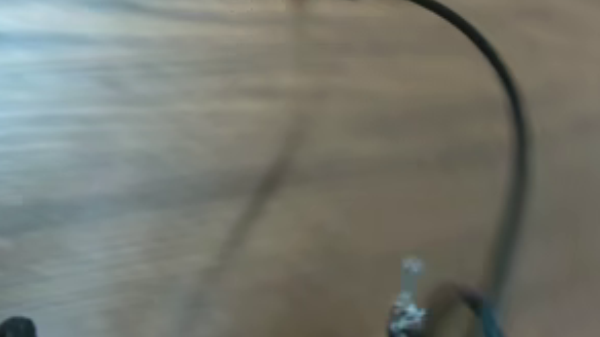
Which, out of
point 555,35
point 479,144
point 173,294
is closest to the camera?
point 173,294

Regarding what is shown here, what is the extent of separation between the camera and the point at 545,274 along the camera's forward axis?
0.395 meters

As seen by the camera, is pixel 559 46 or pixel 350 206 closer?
pixel 350 206

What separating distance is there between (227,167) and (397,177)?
0.093 m

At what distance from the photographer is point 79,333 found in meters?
0.246

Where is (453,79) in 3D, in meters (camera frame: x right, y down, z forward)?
(0.076, -0.045, 0.343)

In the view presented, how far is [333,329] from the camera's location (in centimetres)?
31.4

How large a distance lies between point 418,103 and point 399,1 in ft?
0.165

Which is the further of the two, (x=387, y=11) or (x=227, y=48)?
(x=387, y=11)

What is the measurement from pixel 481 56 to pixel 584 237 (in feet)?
0.442

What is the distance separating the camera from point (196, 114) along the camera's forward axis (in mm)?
265

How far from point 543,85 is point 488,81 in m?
0.044

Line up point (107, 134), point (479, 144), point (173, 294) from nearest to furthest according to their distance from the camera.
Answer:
point (107, 134)
point (173, 294)
point (479, 144)

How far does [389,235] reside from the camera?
0.328 m

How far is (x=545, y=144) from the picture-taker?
38.7 cm

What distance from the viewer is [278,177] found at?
0.290 meters

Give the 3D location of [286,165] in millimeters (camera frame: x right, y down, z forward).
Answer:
(-7, -2, 292)

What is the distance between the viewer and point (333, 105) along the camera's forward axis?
303 millimetres

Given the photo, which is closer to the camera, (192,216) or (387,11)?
(192,216)

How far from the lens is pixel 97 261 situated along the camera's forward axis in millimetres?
248

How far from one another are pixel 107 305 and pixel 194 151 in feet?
0.223

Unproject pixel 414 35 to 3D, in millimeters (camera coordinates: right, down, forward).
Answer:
(54, -64, 326)

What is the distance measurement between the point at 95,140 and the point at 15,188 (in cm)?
3.3
